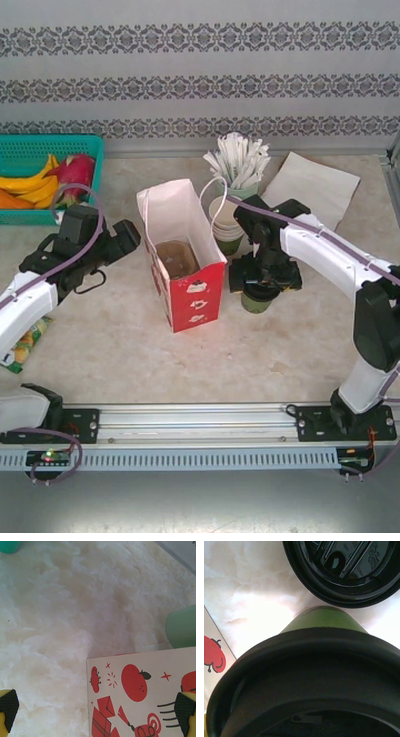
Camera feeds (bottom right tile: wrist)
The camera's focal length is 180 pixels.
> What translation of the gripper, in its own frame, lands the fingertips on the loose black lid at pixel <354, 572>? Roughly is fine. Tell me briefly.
20 millimetres right, 68 millimetres up and 67 millimetres forward, relative to the hand.
